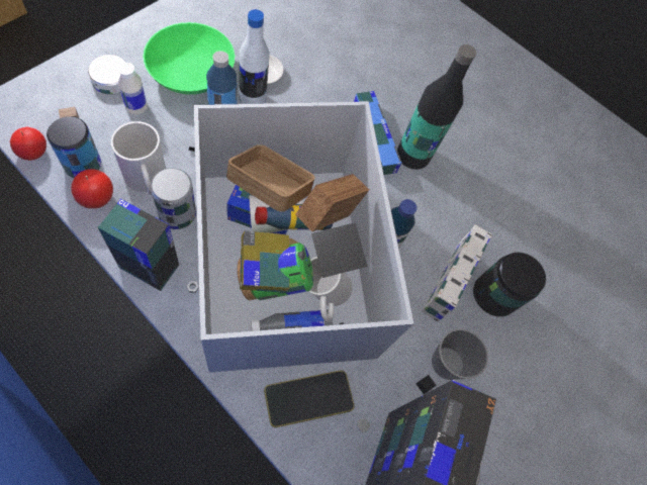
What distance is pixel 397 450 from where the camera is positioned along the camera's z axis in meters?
0.759

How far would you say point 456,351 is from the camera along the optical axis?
38.61 inches

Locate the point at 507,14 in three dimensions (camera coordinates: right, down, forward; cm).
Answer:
(45.2, -56.1, 132.9)

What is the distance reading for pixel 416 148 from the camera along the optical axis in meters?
1.086

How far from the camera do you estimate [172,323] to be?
0.929m

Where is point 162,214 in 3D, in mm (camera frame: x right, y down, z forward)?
(-298, -52, 960)

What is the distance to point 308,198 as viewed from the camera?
80.3 centimetres

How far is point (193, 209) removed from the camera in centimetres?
98.7

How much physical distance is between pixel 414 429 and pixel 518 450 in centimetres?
31.5

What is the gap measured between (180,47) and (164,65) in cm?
6.0

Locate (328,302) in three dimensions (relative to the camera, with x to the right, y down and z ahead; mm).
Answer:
(7, 105, 925)

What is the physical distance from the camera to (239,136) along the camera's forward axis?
3.131 feet

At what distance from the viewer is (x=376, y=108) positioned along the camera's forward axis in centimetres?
115.5

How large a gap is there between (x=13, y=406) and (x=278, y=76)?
107.6cm

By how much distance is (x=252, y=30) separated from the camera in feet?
3.205

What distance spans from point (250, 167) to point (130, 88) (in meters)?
0.332
